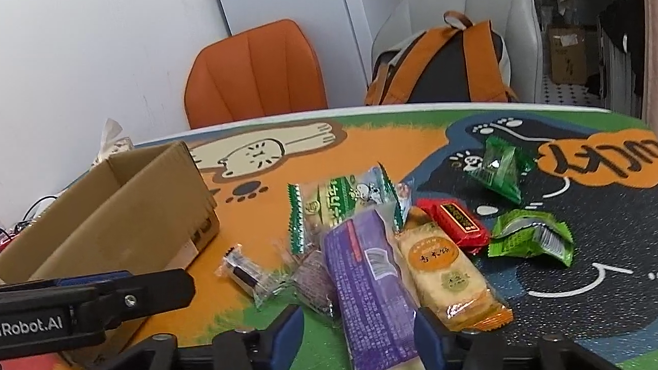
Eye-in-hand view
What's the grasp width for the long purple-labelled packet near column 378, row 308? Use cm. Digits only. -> 3.6
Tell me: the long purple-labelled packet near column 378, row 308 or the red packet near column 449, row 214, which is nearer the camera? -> long purple-labelled packet
